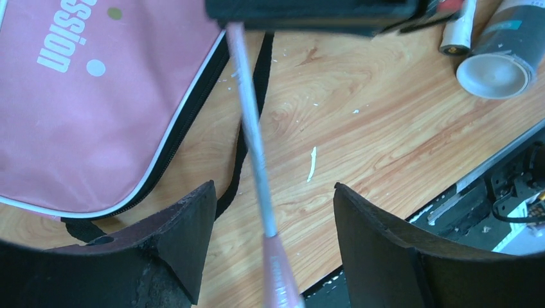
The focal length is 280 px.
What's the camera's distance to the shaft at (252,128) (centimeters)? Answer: 13.5 centimetres
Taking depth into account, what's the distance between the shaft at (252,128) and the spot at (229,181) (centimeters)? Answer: 10.8 centimetres
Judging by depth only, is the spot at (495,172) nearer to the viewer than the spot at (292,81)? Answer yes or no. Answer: No
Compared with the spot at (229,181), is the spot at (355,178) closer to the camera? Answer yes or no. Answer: No
